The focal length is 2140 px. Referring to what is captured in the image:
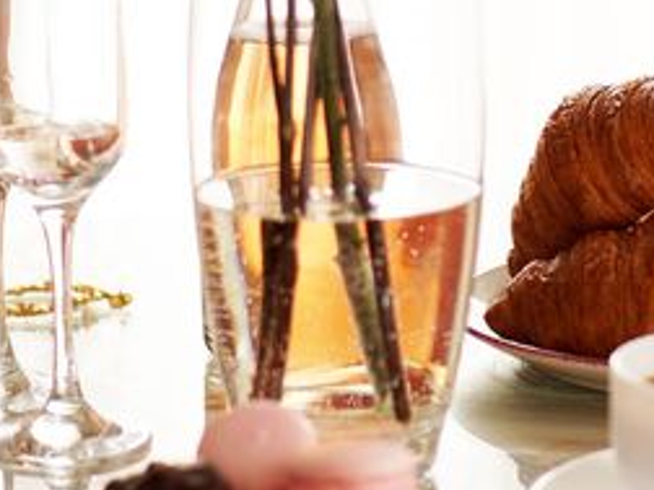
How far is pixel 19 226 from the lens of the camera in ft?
5.03

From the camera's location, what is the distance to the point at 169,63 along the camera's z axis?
224 centimetres

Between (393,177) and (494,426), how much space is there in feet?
0.51

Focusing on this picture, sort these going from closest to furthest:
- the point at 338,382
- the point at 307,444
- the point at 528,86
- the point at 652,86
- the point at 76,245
the point at 307,444, the point at 338,382, the point at 652,86, the point at 76,245, the point at 528,86

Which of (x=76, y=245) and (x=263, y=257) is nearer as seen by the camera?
(x=263, y=257)

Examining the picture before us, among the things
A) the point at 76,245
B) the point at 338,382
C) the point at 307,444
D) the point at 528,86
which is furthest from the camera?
the point at 528,86

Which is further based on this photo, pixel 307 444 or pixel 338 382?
pixel 338 382

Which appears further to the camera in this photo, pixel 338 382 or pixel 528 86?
pixel 528 86

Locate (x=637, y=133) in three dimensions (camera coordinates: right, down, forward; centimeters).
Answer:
(17, -6, 114)

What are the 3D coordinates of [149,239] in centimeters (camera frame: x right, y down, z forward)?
(-12, 0, 146)

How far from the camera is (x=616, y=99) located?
3.82 ft

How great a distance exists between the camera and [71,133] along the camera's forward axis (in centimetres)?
104

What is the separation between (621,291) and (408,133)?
16cm

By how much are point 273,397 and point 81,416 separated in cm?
13

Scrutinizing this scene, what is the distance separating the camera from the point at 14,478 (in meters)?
1.02

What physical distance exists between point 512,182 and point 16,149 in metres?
0.66

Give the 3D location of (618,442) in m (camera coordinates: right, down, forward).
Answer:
(0.12, 0.08, 0.86)

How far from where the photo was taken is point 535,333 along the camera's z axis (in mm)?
1101

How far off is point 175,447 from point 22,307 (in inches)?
10.8

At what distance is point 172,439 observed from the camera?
106cm

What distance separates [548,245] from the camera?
46.2 inches

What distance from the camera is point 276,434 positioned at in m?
0.84

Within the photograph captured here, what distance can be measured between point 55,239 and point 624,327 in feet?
0.95
